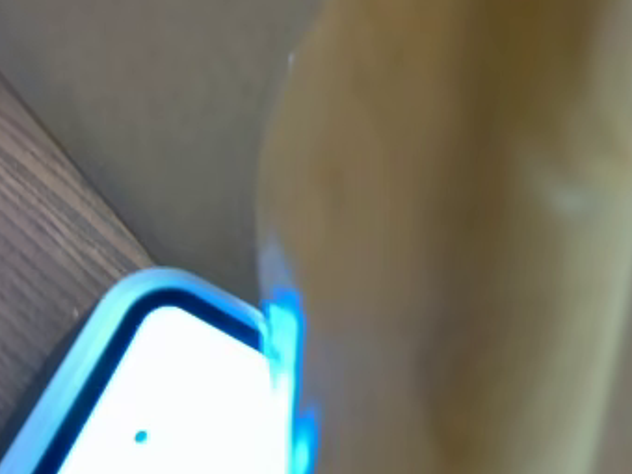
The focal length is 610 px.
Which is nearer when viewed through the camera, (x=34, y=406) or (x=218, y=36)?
(x=34, y=406)

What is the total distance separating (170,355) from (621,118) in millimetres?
166

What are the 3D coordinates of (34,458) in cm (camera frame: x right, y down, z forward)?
(-7.6, 6.1, 17.5)

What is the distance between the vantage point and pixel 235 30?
0.820ft

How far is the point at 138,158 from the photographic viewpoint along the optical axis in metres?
0.309

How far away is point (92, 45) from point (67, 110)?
0.132 ft

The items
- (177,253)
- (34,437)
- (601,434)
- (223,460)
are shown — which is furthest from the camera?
(177,253)

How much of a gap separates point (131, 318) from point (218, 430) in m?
0.045

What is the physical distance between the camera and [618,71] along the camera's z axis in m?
0.183

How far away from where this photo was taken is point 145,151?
0.995 feet

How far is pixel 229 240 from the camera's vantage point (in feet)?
0.981

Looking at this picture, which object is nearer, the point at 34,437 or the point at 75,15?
the point at 34,437

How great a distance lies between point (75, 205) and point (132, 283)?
0.122m

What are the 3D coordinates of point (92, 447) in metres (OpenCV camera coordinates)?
(-0.063, 0.060, 0.182)

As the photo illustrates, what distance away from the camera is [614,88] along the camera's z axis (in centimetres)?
18.6

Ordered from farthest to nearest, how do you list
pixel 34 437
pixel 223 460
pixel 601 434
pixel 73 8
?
1. pixel 73 8
2. pixel 601 434
3. pixel 223 460
4. pixel 34 437

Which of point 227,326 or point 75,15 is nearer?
point 227,326

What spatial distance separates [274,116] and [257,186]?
34 millimetres

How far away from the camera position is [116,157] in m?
0.315

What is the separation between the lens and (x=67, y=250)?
0.952ft

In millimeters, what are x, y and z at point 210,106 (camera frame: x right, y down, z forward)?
(-45, -57, 272)

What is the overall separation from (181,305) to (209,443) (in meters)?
0.045

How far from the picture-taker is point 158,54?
27.5 centimetres
